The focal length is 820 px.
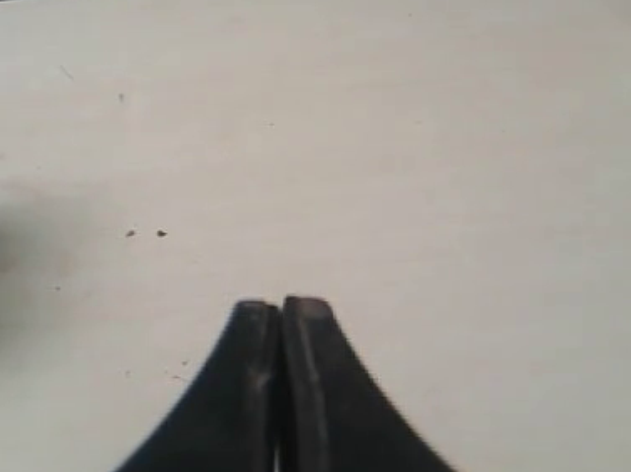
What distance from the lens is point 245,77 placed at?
0.515m

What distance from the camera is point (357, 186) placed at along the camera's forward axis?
424 millimetres

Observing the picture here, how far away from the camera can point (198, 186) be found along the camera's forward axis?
17.14 inches

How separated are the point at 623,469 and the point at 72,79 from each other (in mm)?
397

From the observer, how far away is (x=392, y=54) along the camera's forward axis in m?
0.522

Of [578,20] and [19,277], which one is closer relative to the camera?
[19,277]

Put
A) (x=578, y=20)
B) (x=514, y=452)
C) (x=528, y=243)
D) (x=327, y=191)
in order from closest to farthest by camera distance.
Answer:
1. (x=514, y=452)
2. (x=528, y=243)
3. (x=327, y=191)
4. (x=578, y=20)

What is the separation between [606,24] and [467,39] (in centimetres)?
8.8

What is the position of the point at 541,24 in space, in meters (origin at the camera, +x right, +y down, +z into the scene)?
(0.147, -0.138, 0.533)

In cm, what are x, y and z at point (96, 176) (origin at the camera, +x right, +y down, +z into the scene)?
(-12.1, -3.2, 45.0)

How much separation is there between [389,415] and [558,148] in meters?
0.370

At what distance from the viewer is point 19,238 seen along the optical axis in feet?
1.367

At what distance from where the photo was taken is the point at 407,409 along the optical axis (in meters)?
0.322

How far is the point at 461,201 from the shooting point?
40.8 cm

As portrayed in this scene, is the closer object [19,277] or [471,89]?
[19,277]

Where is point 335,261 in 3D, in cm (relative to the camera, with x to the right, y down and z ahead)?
(0.9, 1.2, 38.4)

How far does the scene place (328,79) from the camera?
19.85 inches

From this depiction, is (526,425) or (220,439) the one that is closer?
(220,439)

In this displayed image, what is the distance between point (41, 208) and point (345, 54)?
0.708 feet

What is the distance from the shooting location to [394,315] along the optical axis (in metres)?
0.357

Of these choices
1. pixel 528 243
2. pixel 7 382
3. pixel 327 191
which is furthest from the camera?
pixel 327 191

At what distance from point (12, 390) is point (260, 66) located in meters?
0.265

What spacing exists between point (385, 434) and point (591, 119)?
400mm
